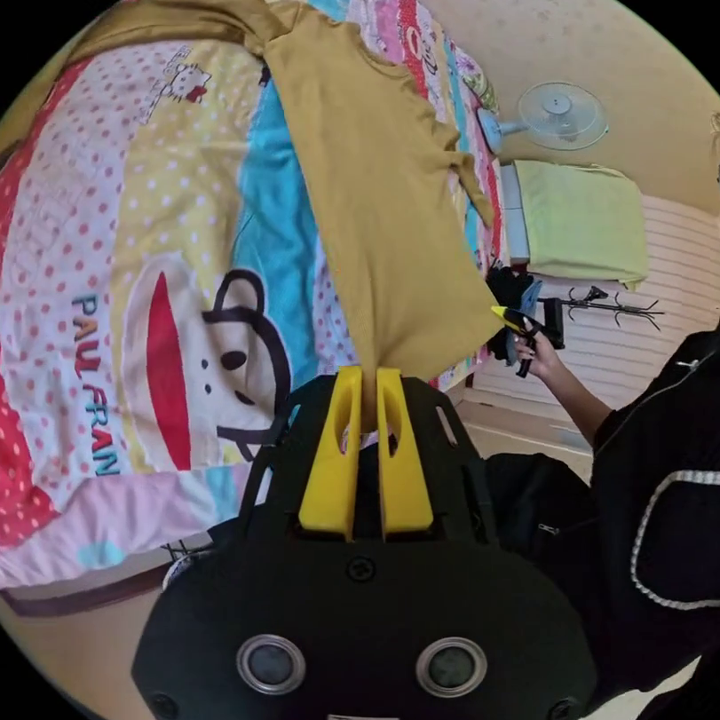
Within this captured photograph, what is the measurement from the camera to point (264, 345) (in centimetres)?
19.7

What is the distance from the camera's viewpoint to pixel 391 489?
0.219 feet

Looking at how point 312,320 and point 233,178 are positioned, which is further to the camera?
point 312,320

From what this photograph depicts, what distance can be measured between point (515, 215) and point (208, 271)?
177.3cm

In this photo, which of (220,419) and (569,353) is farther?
(569,353)

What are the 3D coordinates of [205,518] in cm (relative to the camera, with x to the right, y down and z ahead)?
(-12.4, 12.2, 15.2)

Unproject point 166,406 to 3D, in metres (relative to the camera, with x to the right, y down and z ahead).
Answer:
(-0.129, 0.029, 0.137)

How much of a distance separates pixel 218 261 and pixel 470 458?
0.19 meters

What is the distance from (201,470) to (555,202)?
76.21 inches

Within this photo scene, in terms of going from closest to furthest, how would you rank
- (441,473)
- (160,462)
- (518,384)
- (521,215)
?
(441,473)
(160,462)
(521,215)
(518,384)

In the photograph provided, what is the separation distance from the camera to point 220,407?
165mm

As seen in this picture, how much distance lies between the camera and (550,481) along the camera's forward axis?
0.753 feet

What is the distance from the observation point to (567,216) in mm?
1066

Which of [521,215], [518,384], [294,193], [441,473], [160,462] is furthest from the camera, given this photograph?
[518,384]

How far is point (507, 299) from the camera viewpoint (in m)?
0.64

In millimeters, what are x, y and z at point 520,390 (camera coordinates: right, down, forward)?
(1408, 252, 1910)

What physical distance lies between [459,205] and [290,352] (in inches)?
20.75

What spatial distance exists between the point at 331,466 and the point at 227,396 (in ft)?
0.43

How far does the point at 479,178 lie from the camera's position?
590mm

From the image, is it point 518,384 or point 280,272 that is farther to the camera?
point 518,384

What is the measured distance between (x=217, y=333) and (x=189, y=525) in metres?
0.15

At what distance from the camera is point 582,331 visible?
1.41 metres

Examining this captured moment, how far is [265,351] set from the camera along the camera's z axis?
0.648ft
